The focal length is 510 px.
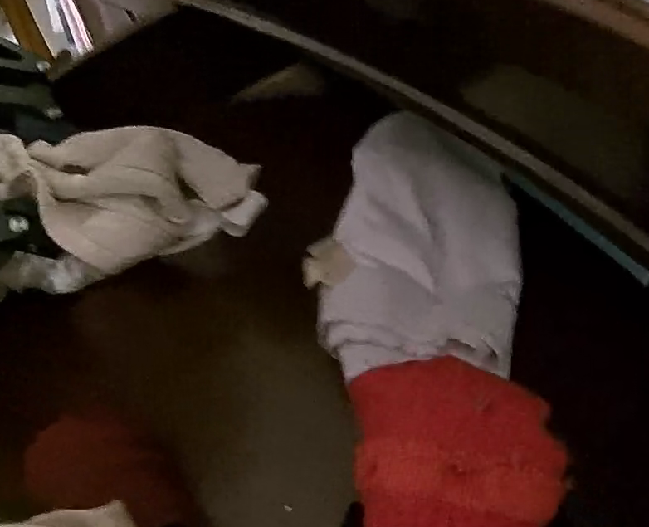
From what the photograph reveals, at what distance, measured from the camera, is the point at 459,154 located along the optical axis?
9.50 inches

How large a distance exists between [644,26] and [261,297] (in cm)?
19.1

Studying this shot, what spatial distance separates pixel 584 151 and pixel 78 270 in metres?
0.230

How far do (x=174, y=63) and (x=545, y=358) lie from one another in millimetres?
307

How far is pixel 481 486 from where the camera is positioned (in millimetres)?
83

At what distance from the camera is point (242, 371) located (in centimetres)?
21.5

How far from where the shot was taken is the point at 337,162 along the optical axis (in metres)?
0.287

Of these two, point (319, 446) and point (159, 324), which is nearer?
point (319, 446)

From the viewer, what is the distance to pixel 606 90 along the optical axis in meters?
0.103

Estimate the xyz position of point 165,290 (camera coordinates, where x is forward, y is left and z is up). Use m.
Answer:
(0.252, 0.081, -0.010)

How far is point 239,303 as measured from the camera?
0.781ft

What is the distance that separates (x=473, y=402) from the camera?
9.7cm

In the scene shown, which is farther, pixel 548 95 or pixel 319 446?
pixel 319 446

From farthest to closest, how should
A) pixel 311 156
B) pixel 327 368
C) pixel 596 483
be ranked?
1. pixel 311 156
2. pixel 327 368
3. pixel 596 483

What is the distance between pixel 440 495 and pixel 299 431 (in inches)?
4.53

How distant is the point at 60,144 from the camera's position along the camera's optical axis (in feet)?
0.724

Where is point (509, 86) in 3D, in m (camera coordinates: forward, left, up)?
(0.130, -0.048, 0.052)

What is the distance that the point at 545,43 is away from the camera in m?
0.109

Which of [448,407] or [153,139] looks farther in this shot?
[153,139]

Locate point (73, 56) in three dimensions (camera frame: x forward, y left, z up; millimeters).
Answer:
(263, 155, 130)

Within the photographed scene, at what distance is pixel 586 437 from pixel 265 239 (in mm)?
177

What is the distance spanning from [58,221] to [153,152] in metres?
0.054

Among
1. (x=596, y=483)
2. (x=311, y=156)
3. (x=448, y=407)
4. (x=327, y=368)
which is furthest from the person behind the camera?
(x=311, y=156)
